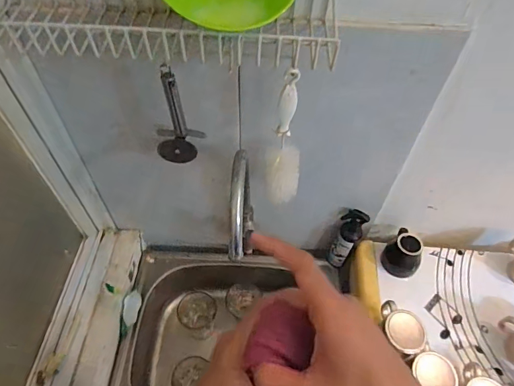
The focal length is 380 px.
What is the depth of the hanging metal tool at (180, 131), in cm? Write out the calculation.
Edge pixels: (169, 66), (164, 159)
Physical size across the line of sight: about 13.4 cm
Size in the image = sqrt((169 - 164)^2 + (159 - 66)^2) = 93 px
Depth = focal length * physical size / size in the image = 380 * 13.4 / 93 = 54.8 cm
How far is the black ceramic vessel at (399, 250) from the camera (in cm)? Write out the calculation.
Edge pixels: (416, 236), (389, 274)
Physical size across the line of sight: about 9.8 cm
Size in the image = sqrt((416 - 389)^2 + (274 - 236)^2) = 47 px
Depth = focal length * physical size / size in the image = 380 * 9.8 / 47 = 79.2 cm
